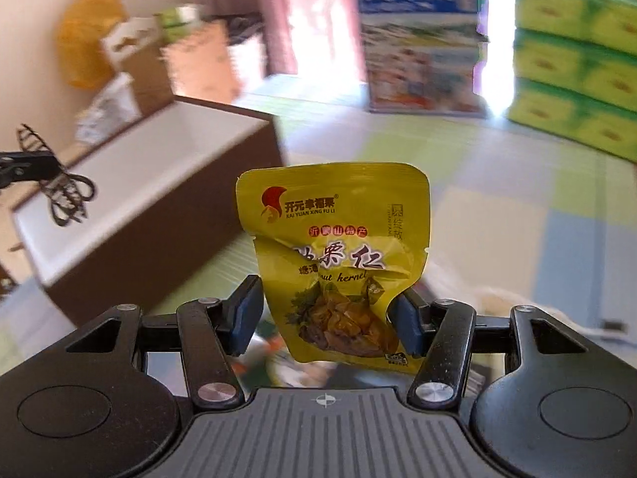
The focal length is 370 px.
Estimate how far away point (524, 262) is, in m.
0.365
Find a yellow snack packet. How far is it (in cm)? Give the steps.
Pixel: (341, 234)
Edges: (258, 263), (422, 268)
Apparent size = √((422 − 258)² + (268 − 263)²) = 164 px
True size ≈ 5.4 cm
Distance from the camera = focal length × true size / apparent size = 370 × 5.4 / 164 = 12.2 cm
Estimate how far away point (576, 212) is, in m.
0.402
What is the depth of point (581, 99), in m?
0.468
